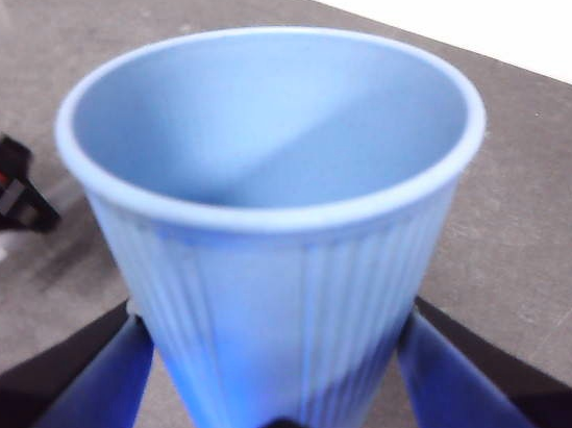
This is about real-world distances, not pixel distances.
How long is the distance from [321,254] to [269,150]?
0.233 feet

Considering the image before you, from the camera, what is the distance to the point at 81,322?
1.172 feet

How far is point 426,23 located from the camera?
679mm

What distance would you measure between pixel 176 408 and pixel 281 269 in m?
0.30

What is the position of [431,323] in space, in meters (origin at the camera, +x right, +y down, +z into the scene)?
(0.033, 0.025, 0.108)

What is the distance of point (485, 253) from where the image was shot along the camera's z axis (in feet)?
1.50

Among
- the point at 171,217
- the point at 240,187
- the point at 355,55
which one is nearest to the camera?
the point at 171,217

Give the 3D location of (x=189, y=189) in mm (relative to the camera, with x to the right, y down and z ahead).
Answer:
(-26, -7, 126)

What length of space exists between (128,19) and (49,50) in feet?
0.40

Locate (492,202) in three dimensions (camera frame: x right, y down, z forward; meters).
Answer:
(0.219, -0.012, 0.506)

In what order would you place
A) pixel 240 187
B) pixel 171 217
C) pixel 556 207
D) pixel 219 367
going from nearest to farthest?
pixel 171 217 → pixel 219 367 → pixel 240 187 → pixel 556 207

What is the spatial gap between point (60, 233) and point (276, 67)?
0.35 m

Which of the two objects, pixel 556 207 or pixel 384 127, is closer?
pixel 384 127

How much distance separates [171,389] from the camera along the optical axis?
33.7 cm

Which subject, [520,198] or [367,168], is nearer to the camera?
[367,168]

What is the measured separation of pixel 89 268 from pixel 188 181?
0.30 metres

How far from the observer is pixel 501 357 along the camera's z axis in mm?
94

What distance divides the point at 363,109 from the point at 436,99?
0.02m

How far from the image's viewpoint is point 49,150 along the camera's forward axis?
0.47 metres

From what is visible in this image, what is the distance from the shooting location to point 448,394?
0.10 m

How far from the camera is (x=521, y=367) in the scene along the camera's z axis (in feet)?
0.30

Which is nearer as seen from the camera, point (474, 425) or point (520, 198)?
point (474, 425)

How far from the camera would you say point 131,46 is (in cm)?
60.0
